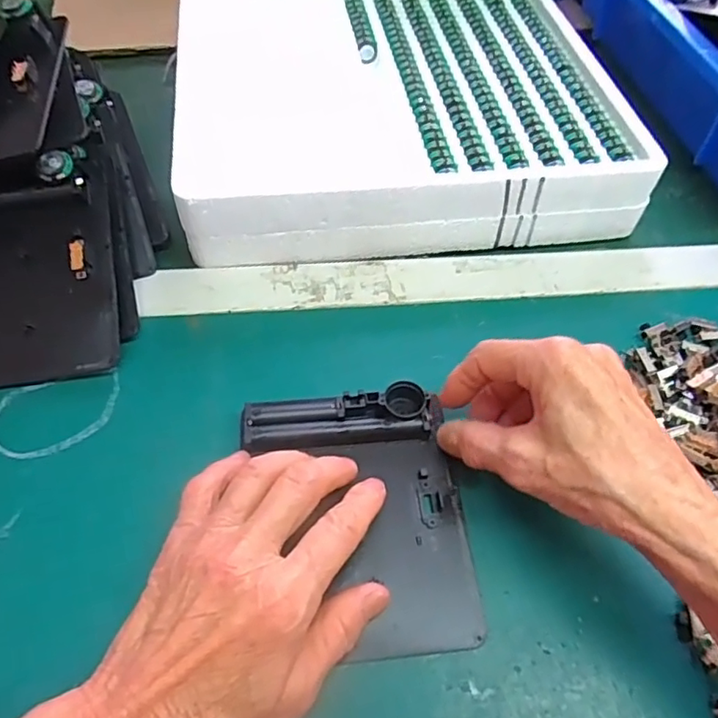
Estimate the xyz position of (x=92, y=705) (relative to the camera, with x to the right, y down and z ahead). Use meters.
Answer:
(-0.097, 0.126, 0.214)

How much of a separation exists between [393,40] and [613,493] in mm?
413

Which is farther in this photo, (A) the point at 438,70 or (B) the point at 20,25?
(A) the point at 438,70

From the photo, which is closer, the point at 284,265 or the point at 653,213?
the point at 284,265

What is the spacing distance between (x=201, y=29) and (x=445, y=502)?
397 millimetres

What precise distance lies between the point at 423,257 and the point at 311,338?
0.106 m

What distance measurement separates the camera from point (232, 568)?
0.736ft

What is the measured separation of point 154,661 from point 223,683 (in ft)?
0.089

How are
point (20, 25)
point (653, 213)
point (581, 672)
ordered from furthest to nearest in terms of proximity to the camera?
point (653, 213) > point (20, 25) > point (581, 672)

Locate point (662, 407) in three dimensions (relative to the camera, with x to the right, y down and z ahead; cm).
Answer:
(16.9, 2.7, 32.0)

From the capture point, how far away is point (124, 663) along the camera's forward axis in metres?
0.225

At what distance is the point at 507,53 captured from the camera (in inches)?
18.53

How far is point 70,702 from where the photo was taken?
0.216 metres

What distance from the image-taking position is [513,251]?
411 mm

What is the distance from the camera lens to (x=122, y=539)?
0.288 m

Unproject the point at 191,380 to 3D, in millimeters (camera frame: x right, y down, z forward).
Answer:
(-95, 12, 332)

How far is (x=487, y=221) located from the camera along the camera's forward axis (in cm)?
39.1

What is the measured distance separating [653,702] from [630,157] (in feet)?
1.068

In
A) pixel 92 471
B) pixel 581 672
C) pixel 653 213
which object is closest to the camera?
pixel 581 672

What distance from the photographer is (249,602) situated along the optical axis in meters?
0.217

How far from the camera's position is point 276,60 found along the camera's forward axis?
453mm

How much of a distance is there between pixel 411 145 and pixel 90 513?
0.299 meters
